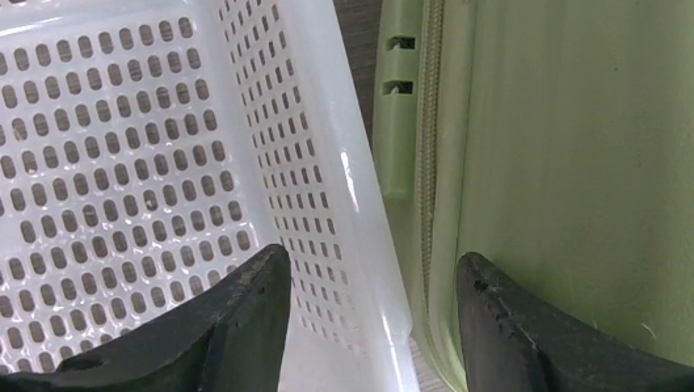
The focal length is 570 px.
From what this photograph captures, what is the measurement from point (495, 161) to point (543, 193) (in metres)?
0.025

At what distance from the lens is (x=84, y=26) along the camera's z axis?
10.97 inches

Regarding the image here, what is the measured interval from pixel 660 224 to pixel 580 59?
0.121 ft

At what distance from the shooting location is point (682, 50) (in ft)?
0.285

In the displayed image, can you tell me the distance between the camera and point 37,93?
0.279 meters

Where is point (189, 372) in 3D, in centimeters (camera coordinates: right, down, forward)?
(-2.0, 2.3, 7.4)

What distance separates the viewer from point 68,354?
0.927 ft

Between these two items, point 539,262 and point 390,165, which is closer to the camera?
point 539,262

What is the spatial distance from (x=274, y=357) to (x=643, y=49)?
0.097m

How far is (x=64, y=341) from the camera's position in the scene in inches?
11.11

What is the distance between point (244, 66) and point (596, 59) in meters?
0.186

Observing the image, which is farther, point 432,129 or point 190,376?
point 432,129

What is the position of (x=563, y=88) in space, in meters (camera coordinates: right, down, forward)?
(0.044, -0.022, 0.113)

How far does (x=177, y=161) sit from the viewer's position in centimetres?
29.2

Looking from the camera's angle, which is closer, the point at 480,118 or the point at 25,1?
the point at 480,118

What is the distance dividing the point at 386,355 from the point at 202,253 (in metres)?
0.126

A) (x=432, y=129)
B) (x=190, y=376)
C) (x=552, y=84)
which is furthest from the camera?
(x=432, y=129)

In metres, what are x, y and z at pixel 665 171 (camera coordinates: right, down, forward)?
(0.052, -0.004, 0.089)

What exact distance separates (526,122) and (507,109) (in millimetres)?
10

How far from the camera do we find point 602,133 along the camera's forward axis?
102mm

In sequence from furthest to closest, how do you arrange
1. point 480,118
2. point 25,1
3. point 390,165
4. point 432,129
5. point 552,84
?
1. point 25,1
2. point 390,165
3. point 432,129
4. point 480,118
5. point 552,84

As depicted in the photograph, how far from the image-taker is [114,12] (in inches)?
11.03

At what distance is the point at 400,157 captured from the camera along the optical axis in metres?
0.215
